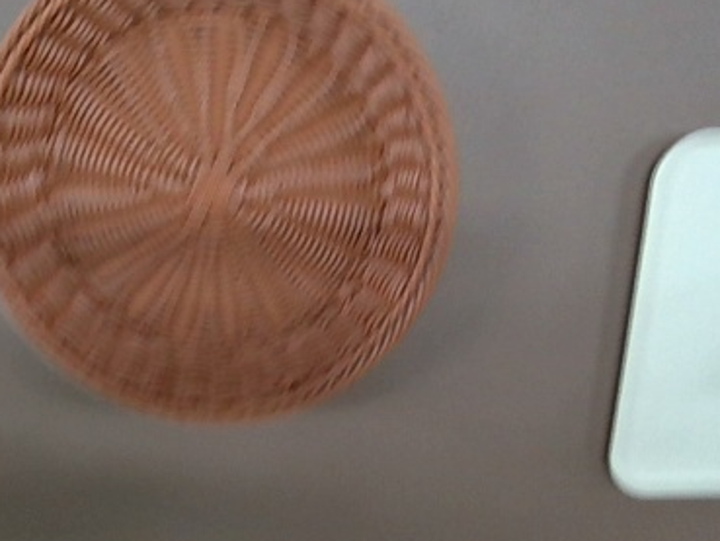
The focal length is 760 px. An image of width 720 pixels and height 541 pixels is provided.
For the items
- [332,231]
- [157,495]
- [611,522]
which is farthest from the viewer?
[611,522]

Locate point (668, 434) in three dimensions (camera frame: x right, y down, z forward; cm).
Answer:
(22.8, 12.3, 58.7)

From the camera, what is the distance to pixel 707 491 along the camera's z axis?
23.62 inches

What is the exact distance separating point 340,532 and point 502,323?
20.3 centimetres

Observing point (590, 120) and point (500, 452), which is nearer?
point (590, 120)

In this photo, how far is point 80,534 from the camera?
0.553 m

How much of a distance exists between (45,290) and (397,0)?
288 millimetres

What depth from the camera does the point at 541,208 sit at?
1.750 feet

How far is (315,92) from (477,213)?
0.137 m

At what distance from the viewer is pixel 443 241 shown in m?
0.468

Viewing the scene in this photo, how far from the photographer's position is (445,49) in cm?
50.0

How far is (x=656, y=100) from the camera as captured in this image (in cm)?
52.5

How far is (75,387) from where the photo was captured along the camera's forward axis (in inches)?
20.62

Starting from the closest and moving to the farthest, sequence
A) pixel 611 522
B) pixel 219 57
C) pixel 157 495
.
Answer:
pixel 219 57 < pixel 157 495 < pixel 611 522

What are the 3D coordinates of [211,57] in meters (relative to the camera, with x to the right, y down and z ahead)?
(-0.093, -0.132, 0.472)

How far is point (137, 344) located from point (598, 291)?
322mm

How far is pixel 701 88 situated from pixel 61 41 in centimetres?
40.4

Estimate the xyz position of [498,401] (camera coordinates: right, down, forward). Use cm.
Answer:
(10.0, 9.7, 56.6)

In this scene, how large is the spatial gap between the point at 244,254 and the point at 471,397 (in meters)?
0.197

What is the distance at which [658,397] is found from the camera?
57.8 centimetres

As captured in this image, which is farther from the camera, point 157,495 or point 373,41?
point 157,495

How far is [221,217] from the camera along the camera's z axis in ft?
1.636

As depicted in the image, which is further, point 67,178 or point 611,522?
point 611,522
